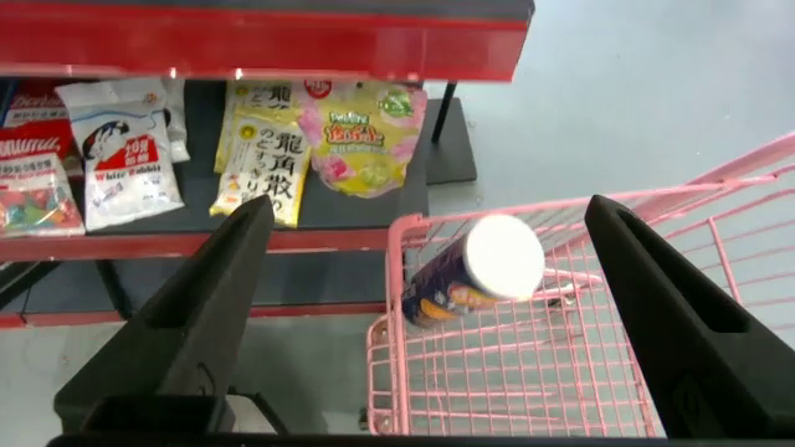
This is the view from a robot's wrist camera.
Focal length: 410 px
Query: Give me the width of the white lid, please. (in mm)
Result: 65 millimeters
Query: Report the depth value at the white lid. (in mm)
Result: 315 millimeters
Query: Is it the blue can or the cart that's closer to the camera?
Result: The blue can
